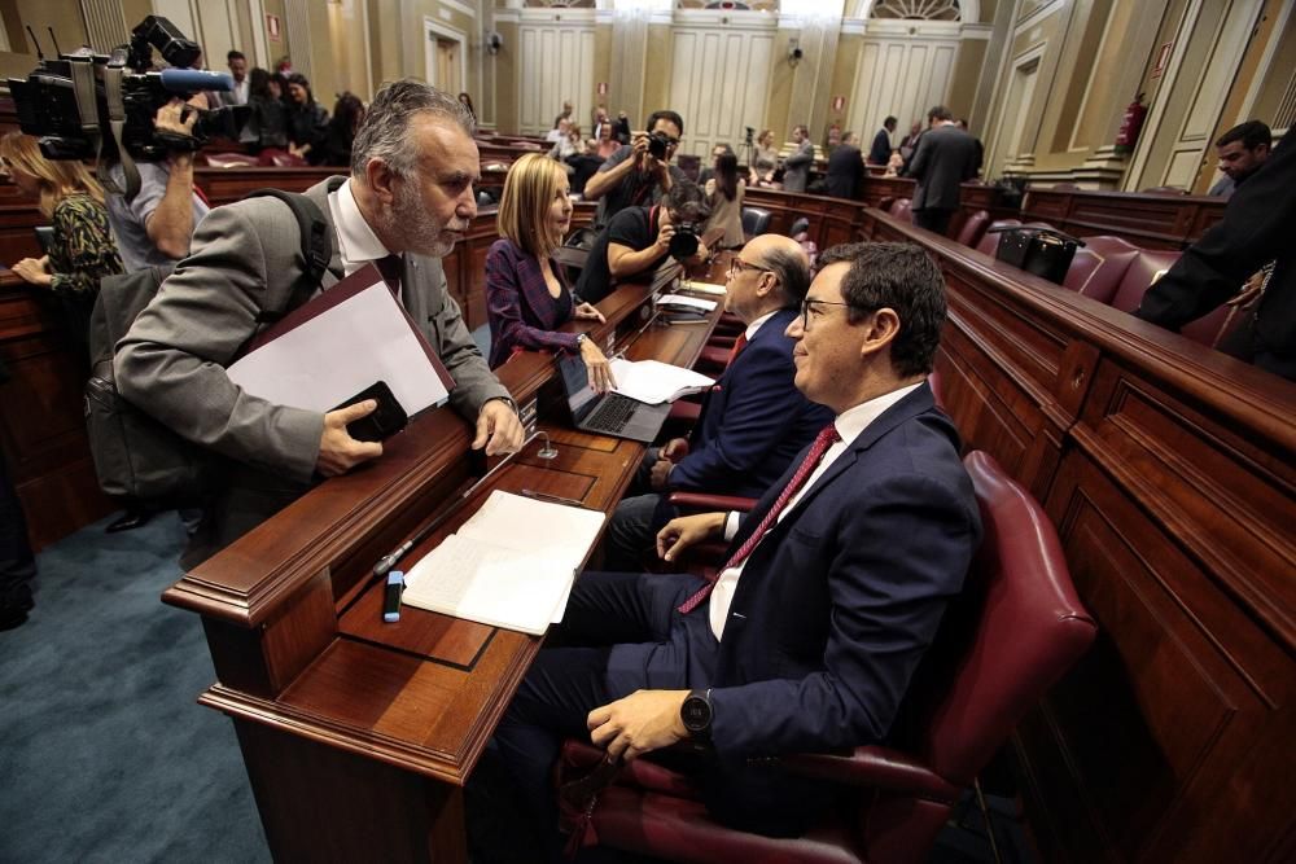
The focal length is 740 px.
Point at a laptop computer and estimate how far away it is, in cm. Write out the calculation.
Pixel: (608, 407)
Opposite edges: (559, 371), (656, 434)
Span in the image = √((656 − 559)² + (434 − 371)²) = 116 px
Physical span ≈ 25.4 cm
Distance from the camera = focal length × physical span / span in the image = 740 × 25.4 / 116 = 162.0 cm
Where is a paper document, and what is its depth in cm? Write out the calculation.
Pixel: (344, 352)
Opposite edges: (227, 371), (429, 347)
Span in the image = √((429 − 227)² + (371 − 347)²) = 203 px
Physical span ≈ 27.3 cm
Distance from the camera = focal length × physical span / span in the image = 740 × 27.3 / 203 = 99.5 cm
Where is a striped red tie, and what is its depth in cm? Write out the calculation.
Pixel: (773, 512)
Opposite edges: (686, 614), (836, 426)
Span in the image = √((836 − 686)² + (614 − 426)²) = 241 px
Physical span ≈ 36.6 cm
Distance from the camera = focal length × physical span / span in the image = 740 × 36.6 / 241 = 112.4 cm
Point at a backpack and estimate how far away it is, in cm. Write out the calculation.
Pixel: (130, 428)
Opposite edges: (101, 487), (290, 192)
Span in the image = √((290 − 101)² + (487 − 192)²) = 350 px
Physical span ≈ 45.7 cm
Distance from the camera = focal length × physical span / span in the image = 740 × 45.7 / 350 = 96.6 cm
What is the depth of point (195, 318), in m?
0.939
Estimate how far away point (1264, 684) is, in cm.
74.1
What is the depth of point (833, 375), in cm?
106.7
